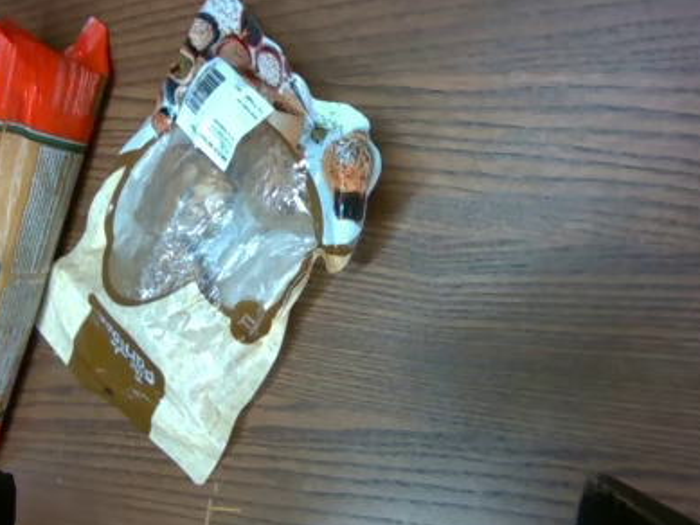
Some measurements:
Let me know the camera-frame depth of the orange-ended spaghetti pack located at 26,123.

That's 304 mm.

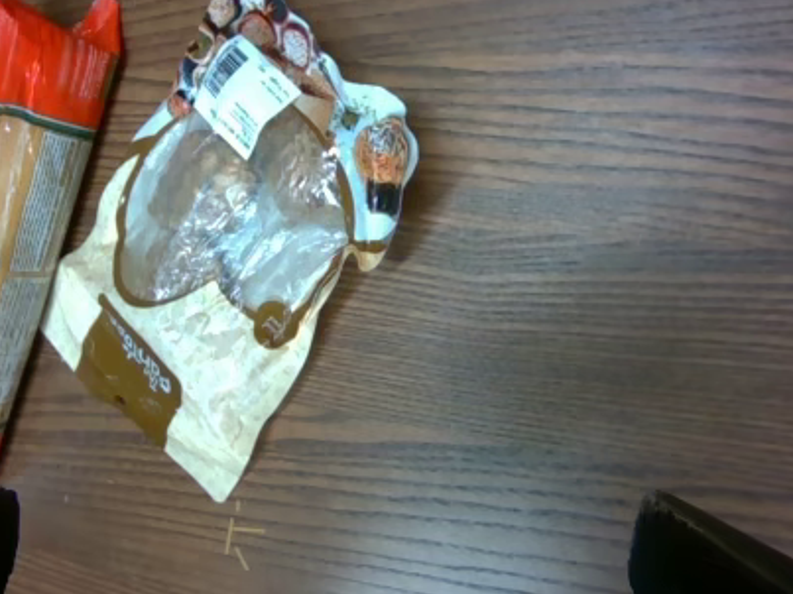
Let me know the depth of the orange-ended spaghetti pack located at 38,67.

That's 300 mm.

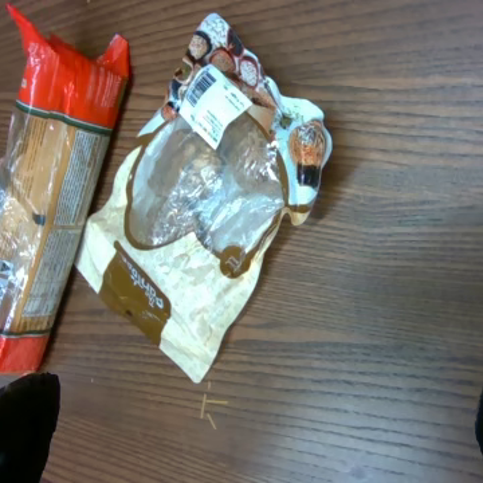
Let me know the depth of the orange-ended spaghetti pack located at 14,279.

That's 335 mm.

